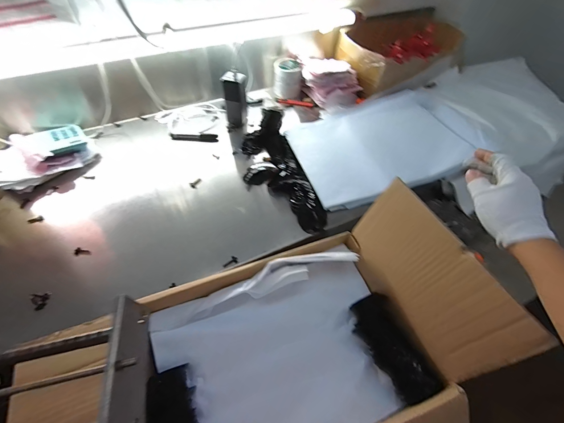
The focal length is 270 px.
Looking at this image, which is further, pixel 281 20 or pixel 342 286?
pixel 281 20

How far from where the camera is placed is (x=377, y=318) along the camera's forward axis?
0.46 meters

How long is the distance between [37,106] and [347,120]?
0.84 metres

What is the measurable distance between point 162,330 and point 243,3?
2.738ft

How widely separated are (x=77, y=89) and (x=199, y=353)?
0.76 m

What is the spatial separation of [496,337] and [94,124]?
1011mm

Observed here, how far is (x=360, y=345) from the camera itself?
45.1 centimetres

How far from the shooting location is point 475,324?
0.35 m

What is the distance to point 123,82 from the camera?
924 millimetres

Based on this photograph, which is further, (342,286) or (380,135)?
(380,135)

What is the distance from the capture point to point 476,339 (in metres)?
0.35

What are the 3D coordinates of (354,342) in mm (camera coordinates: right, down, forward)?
(122, 219, 456)

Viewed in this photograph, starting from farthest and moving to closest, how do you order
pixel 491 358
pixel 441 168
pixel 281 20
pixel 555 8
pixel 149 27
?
pixel 555 8 → pixel 281 20 → pixel 149 27 → pixel 441 168 → pixel 491 358

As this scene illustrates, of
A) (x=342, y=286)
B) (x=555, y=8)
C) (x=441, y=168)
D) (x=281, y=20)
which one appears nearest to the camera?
(x=342, y=286)

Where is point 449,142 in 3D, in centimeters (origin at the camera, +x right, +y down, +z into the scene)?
(40.5, -16.8, 65.9)

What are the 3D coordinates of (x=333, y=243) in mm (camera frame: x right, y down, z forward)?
(100, 63, 532)

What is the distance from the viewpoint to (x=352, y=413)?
1.287 ft

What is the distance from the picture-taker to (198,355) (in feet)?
1.44

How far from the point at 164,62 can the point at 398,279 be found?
853 mm

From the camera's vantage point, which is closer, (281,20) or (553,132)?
(553,132)

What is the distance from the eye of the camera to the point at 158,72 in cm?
82.6

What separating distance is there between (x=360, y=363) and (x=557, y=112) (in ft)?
2.78

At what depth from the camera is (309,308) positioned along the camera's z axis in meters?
0.50
